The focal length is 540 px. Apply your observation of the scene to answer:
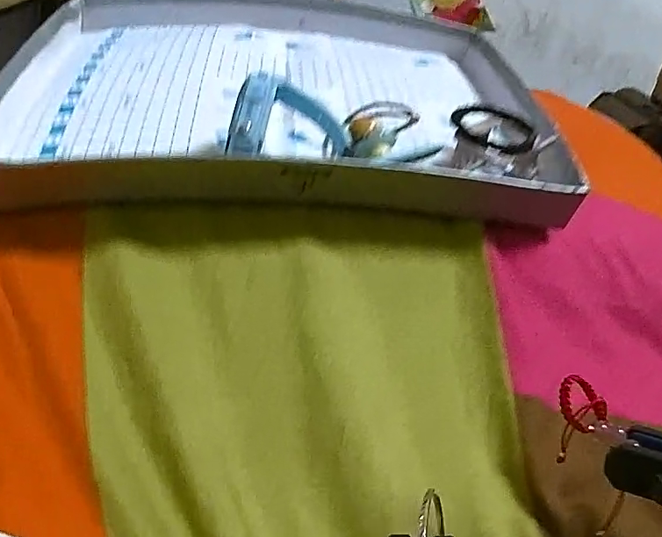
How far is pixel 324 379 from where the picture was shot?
234mm

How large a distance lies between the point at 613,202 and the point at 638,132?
3.493 feet

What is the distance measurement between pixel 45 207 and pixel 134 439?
0.132 m

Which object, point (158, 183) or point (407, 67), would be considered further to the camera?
point (407, 67)

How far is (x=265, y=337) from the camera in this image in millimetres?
241

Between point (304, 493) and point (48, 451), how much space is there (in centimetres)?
11.0

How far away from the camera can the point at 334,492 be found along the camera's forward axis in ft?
0.675

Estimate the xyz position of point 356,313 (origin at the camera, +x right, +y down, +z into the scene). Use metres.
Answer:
(0.012, 0.022, 0.257)

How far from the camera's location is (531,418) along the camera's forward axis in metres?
0.245

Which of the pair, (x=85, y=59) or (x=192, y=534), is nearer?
(x=192, y=534)

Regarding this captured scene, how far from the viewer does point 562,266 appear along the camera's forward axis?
30.8cm

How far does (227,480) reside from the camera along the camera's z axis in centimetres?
20.0

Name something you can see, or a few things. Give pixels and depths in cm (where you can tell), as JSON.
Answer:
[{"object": "silver ring keychain", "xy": [431, 516]}, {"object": "shallow grey tray", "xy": [269, 189], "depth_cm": 26.2}, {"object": "black bracelet", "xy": [497, 125]}, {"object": "colourful bedspread", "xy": [286, 374], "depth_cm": 23.3}, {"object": "blue band", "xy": [255, 115]}]

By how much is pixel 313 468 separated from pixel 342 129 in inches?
6.48

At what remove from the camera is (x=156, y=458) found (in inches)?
7.85

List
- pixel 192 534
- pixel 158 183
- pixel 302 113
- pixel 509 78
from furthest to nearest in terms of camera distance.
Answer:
pixel 509 78
pixel 302 113
pixel 158 183
pixel 192 534

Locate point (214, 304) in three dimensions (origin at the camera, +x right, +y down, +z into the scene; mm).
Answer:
(-53, 15, 245)

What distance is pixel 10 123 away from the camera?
279mm
